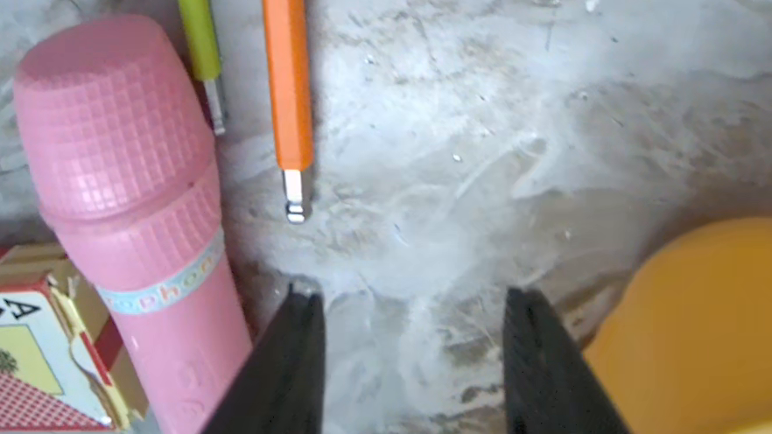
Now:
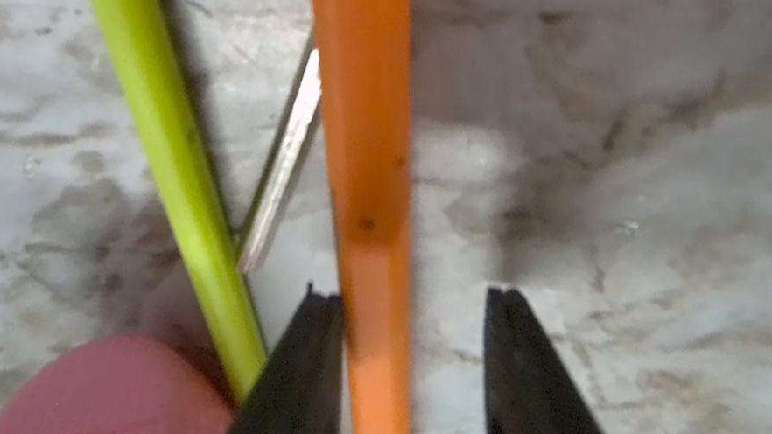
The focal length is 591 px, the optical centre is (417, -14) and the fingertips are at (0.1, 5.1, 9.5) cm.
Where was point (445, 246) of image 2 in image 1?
out of view
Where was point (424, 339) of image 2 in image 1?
[319, 26]
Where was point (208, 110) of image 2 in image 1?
out of view
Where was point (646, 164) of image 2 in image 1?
out of view
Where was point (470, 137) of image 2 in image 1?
out of view
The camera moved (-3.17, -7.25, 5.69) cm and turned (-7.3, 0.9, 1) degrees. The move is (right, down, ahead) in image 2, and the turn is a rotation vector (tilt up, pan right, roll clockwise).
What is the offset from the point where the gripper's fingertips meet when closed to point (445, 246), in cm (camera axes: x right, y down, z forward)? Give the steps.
In image 1: out of view, so can't triangulate
Estimated depth ≈ 9.9 cm
Right of the camera ≈ 0.5 cm
Down from the camera ≈ 4.1 cm
Offset = (right, down, depth) - fingertips = (0.5, 4.1, 9.9) - (0.1, 5.1, 9.5) = (0.4, -1.0, 0.4) cm
Between the fingers? maybe
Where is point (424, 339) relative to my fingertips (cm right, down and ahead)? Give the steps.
In image 1: (319, 26)
Lens distortion: small
With the camera's turn undone = (319, 26) rotated by (7.3, -0.9, -1) degrees = (310, -48)
Disparity in y = -48 - 339 = -387 px
Pixels from centre = -48 - (-14) = -34 px
Depth = (focal length × move down - pixels from centre × move ahead) / disparity = (591 × (-7.25) - (-34) × 5.69) / (-387) = (-4284.75 - (-193.46)) / (-387) = -4091.29 / (-387) = 10.6 cm
Right of the camera ≈ 0.1 cm
Down from the camera ≈ 5.9 cm
Offset = (right, down, depth) - fingertips = (0.1, 5.9, 10.6) - (0.1, 5.1, 9.5) = (0.0, 0.8, 1.1) cm
Between the fingers? maybe
